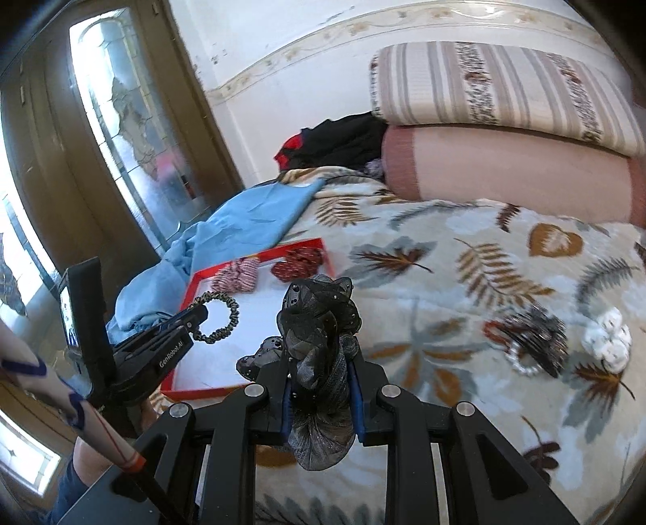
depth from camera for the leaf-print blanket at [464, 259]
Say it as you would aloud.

thirty-four centimetres

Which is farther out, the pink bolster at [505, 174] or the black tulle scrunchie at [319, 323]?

the pink bolster

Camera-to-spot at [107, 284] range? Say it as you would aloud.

seventy-five centimetres

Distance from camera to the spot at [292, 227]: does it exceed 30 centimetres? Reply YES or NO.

YES

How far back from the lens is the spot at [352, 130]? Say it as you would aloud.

sixty-nine centimetres

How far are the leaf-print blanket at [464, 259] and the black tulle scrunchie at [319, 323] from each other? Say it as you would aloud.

thirty-three centimetres

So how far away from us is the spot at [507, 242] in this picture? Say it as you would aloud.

thirty-three centimetres

